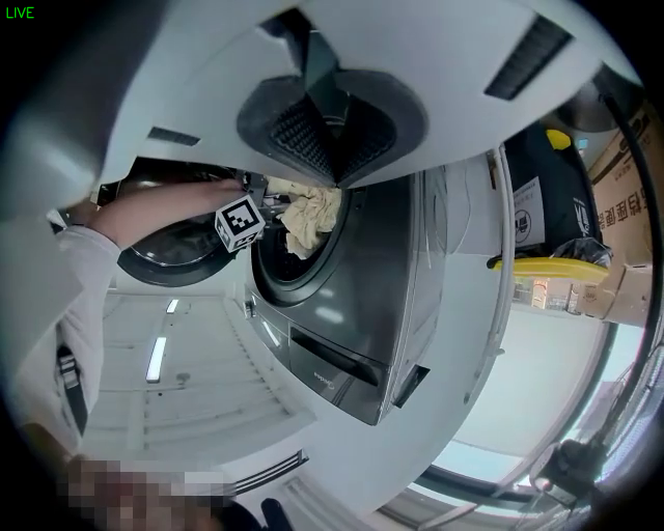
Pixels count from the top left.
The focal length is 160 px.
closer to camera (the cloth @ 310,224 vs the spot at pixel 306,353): spot at pixel 306,353
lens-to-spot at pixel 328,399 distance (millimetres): 228
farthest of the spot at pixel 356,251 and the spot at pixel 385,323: spot at pixel 356,251
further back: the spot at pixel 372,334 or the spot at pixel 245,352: spot at pixel 245,352
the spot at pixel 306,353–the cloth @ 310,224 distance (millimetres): 249
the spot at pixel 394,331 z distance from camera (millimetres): 175
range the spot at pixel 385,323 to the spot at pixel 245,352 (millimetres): 3537
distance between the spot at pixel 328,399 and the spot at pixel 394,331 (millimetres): 190
